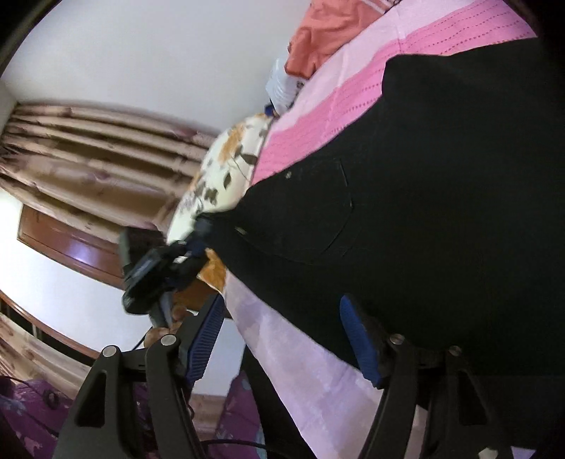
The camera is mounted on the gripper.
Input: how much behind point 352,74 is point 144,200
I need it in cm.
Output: Approx. 75.0 centimeters.
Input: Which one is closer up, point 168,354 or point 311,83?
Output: Point 168,354.
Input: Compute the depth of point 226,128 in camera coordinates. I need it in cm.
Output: Approx. 102.0 centimeters.
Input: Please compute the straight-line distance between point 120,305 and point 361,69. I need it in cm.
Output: Approx. 151.6 centimeters.
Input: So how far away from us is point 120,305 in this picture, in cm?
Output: Approx. 102.6 centimeters.
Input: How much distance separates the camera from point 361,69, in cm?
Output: Approx. 22.6 centimeters.
